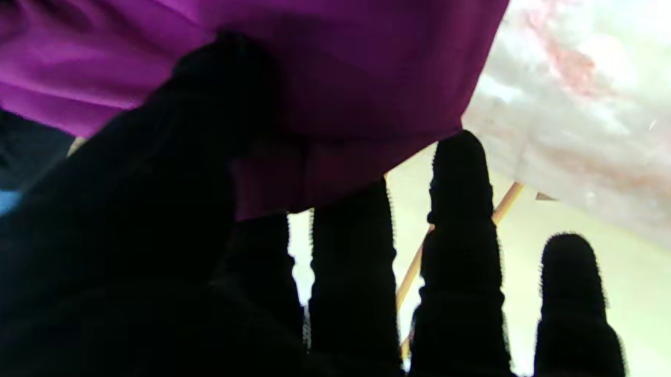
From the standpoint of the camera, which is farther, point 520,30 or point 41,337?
point 520,30

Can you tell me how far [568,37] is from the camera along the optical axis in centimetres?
19.2

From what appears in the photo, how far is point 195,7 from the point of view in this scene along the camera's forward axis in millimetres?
107

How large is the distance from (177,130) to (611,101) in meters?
0.23

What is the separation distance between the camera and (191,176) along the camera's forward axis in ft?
0.23

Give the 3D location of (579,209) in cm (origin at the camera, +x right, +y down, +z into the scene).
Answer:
(26.6, 2.3, 43.6)

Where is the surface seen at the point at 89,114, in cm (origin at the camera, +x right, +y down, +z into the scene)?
(-7.2, -2.2, 12.1)

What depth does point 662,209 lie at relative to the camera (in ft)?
1.04

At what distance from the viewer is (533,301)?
16.90 inches

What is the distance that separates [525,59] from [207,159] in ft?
0.71

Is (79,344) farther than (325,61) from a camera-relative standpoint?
No

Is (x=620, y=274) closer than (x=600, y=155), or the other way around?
(x=600, y=155)

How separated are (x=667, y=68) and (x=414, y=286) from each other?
35.6 cm

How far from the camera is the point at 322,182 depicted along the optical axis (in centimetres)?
12.0

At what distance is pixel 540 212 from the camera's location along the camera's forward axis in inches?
17.70

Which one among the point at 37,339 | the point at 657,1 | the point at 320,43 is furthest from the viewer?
the point at 657,1

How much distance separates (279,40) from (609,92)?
194 millimetres

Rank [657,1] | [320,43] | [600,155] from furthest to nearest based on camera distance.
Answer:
[600,155], [657,1], [320,43]

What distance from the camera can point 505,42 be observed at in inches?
8.89

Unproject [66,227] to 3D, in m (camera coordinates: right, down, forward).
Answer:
(-0.039, 0.005, 0.060)

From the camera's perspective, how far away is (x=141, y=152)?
6.9 cm

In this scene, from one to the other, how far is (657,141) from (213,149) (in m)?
0.26

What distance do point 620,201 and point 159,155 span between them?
1.304 feet
